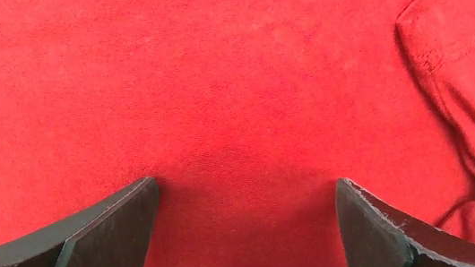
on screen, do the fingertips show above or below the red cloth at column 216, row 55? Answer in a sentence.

In the 2D image, the fingertips are below the red cloth at column 216, row 55.

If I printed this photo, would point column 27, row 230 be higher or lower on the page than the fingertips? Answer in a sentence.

In the photo, point column 27, row 230 appears lower than the fingertips.

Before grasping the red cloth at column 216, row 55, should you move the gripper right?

no

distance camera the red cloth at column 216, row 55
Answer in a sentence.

The estimated depth of the red cloth at column 216, row 55 from the camera is 0.15 metres.

